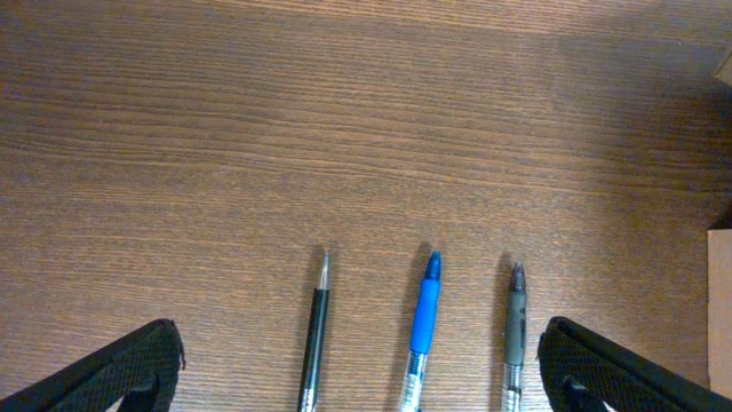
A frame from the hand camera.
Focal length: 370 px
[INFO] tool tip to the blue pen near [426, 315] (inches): 4.8
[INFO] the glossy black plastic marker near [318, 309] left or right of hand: left
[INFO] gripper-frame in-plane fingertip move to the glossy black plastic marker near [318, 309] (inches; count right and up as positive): -1.1, -2.9
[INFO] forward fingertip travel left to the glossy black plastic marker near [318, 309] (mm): 94
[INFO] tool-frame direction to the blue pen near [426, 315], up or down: down
